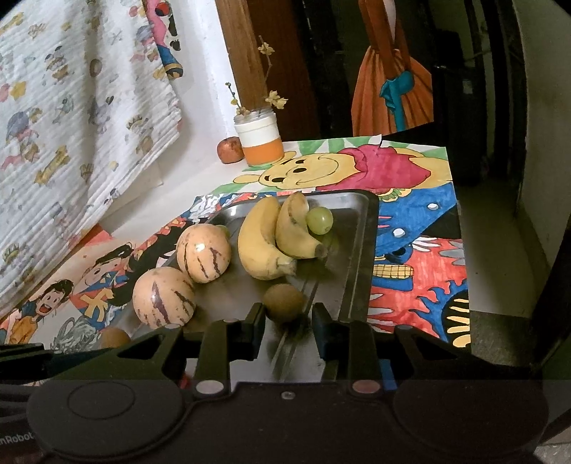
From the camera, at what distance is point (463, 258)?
7.08 inches

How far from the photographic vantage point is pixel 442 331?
0.137 meters

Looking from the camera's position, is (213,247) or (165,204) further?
(165,204)

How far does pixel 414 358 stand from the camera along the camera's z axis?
0.216 feet

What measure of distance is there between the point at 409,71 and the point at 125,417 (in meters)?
1.200

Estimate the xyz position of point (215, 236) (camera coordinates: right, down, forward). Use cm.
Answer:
(-6.3, -0.8, 22.5)

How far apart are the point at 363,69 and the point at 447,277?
81.9cm

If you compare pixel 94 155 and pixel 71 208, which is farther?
pixel 94 155

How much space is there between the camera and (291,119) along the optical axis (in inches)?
24.19

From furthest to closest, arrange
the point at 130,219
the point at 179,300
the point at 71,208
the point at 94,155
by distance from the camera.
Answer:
1. the point at 130,219
2. the point at 94,155
3. the point at 71,208
4. the point at 179,300

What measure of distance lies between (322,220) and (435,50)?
4.254 feet

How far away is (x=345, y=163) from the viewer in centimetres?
41.7

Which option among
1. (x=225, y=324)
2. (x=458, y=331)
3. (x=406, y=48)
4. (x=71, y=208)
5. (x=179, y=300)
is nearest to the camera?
(x=225, y=324)

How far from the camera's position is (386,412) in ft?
0.149

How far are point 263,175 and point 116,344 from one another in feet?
1.209

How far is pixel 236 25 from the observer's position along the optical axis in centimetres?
42.9

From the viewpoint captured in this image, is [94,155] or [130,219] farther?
[130,219]

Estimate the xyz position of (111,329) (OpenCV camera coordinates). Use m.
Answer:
(-0.141, 0.066, 0.170)

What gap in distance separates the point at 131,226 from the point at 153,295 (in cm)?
29.7

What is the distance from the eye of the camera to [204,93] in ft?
1.752

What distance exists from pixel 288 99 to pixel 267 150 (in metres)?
0.214

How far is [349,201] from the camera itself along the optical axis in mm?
277

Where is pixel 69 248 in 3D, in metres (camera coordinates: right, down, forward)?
(-0.350, 0.003, 0.318)
